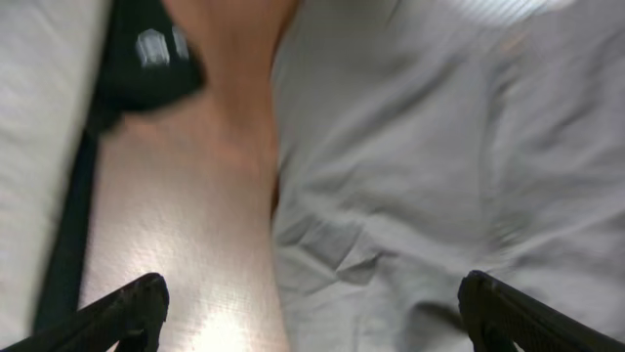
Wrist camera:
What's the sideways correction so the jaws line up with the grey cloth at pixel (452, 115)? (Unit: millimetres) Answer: 127 millimetres to the right.
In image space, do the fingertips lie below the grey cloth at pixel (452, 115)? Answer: Yes.
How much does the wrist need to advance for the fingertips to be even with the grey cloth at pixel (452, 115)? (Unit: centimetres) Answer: 22 centimetres.
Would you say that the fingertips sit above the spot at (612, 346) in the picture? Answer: Yes.
